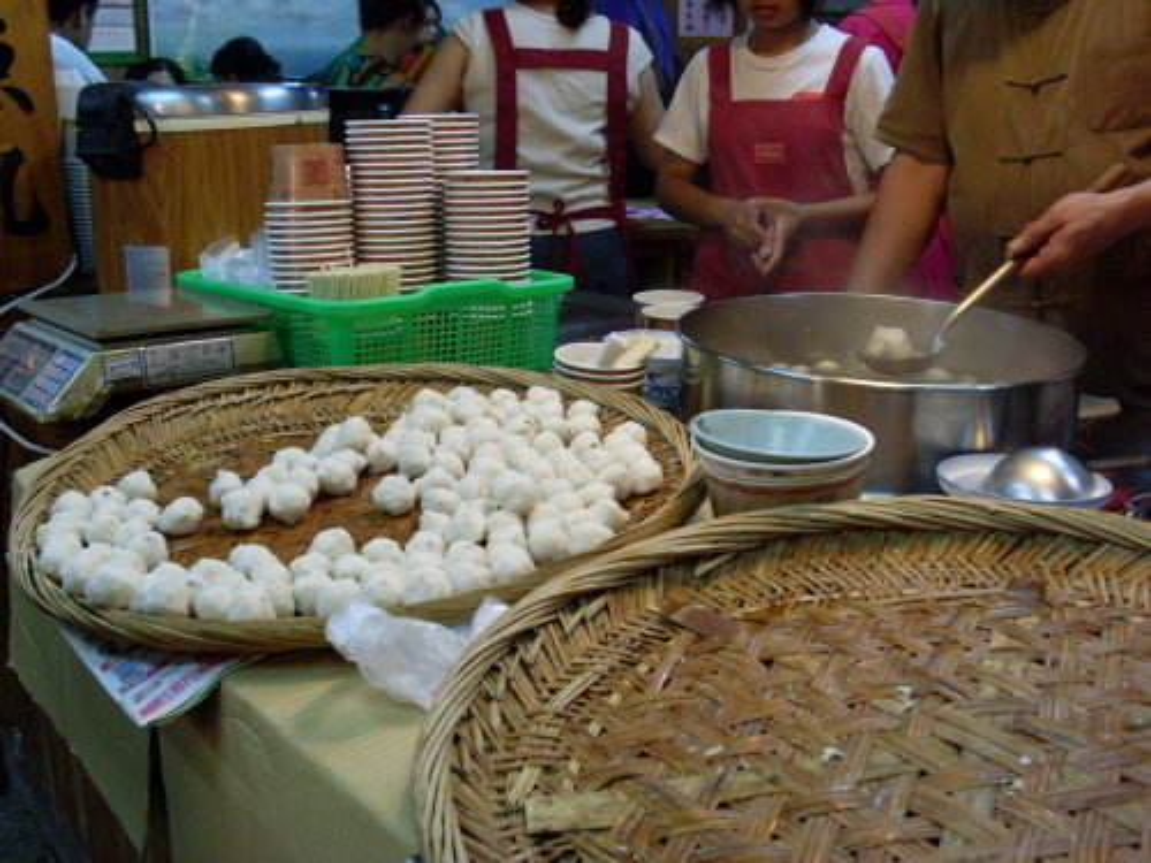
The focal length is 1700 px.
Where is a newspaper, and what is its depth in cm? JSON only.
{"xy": [153, 675], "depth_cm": 162.3}
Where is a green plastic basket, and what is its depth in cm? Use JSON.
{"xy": [410, 321], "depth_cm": 234.2}
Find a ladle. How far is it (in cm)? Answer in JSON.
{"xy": [970, 302], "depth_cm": 205.6}
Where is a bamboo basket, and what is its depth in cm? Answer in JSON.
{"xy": [300, 419], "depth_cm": 213.1}
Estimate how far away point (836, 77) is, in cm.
318.9
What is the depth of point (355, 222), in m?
2.473
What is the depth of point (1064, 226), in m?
2.115
